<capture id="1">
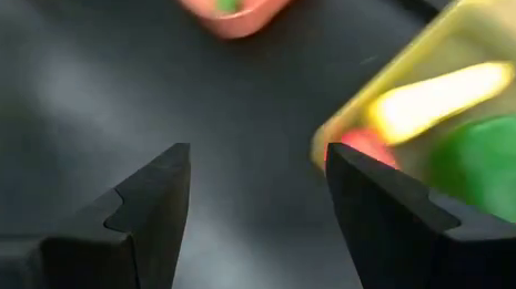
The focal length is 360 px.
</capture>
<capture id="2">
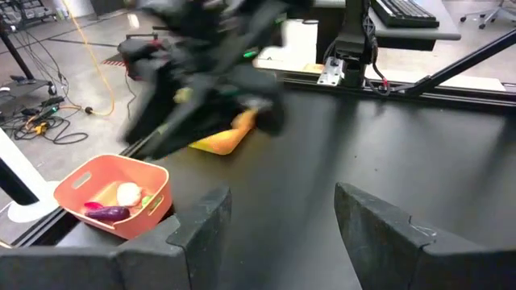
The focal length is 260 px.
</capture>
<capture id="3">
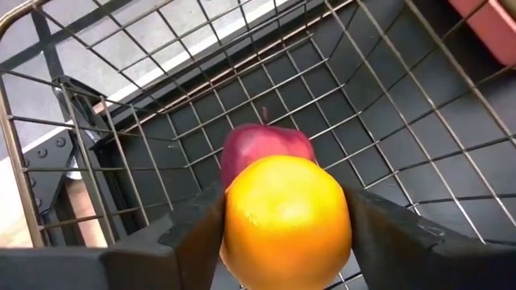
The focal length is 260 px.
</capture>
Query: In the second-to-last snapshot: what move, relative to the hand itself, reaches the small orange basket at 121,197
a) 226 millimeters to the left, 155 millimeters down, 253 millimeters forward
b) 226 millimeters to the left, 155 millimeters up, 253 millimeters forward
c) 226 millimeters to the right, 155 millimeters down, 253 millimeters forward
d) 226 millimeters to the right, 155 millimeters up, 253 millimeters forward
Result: a
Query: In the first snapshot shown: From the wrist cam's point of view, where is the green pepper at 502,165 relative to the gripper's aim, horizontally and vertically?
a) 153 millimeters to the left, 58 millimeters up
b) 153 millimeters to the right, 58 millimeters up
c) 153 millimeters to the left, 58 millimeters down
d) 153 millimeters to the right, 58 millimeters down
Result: d
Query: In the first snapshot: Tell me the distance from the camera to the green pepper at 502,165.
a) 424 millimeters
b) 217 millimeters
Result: b
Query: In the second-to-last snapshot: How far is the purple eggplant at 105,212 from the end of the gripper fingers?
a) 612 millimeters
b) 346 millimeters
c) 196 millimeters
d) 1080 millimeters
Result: b
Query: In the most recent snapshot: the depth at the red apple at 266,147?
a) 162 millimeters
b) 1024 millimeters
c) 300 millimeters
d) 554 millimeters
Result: a
